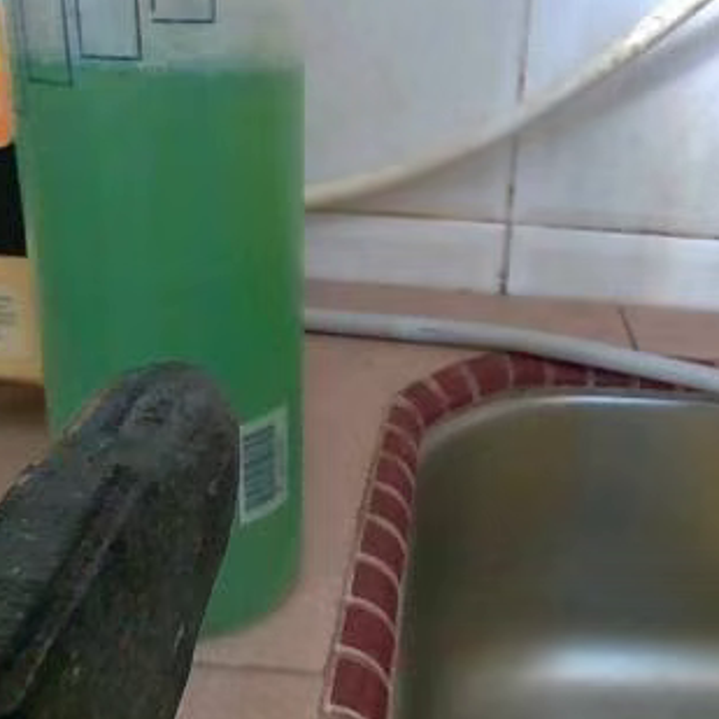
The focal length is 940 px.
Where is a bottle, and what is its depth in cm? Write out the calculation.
Location: (164, 308)
Edge pixels: (25, 216), (304, 209)
Size in pixels = √((304 − 25)² + (216 − 209)²) = 279 px
True size ≈ 5.8 cm
Distance = focal length × true size / size in pixels = 940 × 5.8 / 279 = 19.5 cm
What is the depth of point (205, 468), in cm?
8.9
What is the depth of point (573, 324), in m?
0.437
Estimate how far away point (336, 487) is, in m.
0.296
